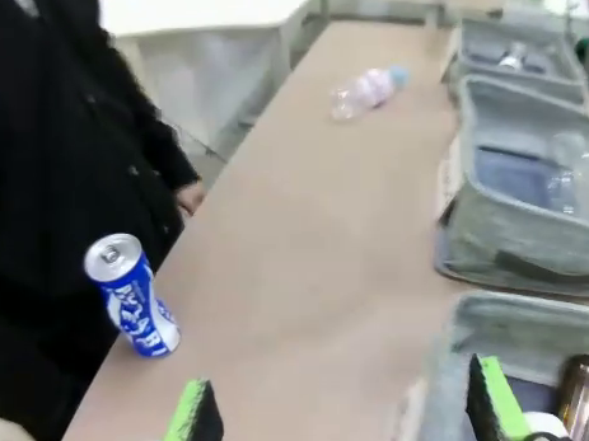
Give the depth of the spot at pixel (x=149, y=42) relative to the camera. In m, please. 1.976
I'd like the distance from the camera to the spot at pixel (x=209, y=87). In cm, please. 216.9
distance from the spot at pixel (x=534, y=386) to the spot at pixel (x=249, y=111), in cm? 233.4
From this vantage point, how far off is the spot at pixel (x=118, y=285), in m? 0.357
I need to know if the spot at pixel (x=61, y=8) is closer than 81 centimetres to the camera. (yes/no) yes
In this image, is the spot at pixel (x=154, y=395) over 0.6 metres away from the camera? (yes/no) no
